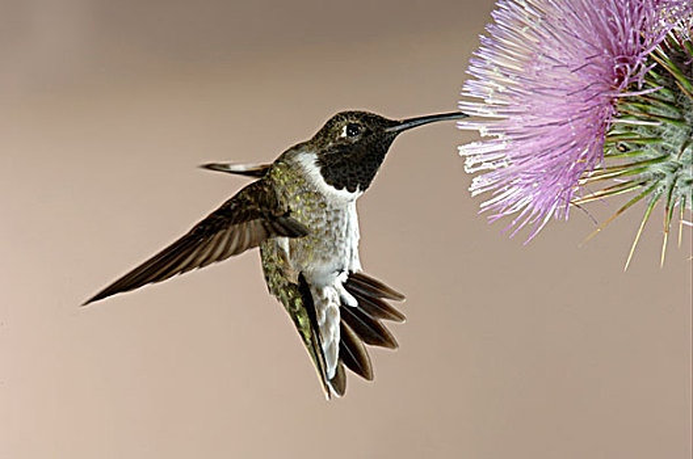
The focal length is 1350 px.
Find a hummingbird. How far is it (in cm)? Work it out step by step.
Pixel: (305, 240)
Opposite edges: (326, 395), (344, 112)
Size in the image = sqrt((344 - 326)^2 + (395 - 112)^2) = 284 px
Physical size: about 6.5 cm
Distance = focal length * physical size / size in the image = 1350 * 6.5 / 284 = 30.9 cm
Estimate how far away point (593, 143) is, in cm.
21.5
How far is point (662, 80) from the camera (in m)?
0.22
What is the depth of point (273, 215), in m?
0.30
